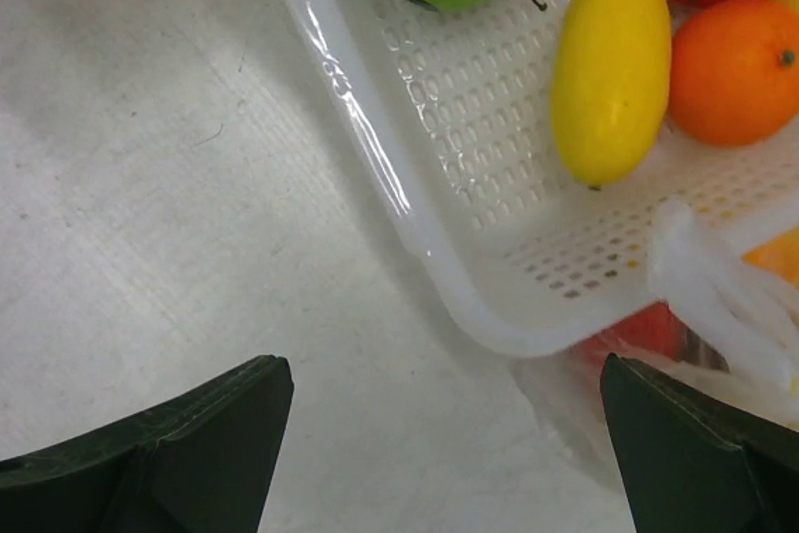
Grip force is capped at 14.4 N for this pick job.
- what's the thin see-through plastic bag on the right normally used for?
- It's used for holding and carrying loose items such as produce.
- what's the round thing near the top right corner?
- It's an orange fruit that looks like an orange, with a small green stem spot.
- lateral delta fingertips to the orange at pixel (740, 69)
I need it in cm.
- Should be 14.6 centimetres right.
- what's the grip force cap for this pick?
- 14.4 N
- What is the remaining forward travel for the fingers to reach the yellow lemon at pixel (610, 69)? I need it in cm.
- About 16.3 centimetres along the axis.
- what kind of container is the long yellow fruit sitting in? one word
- Basket
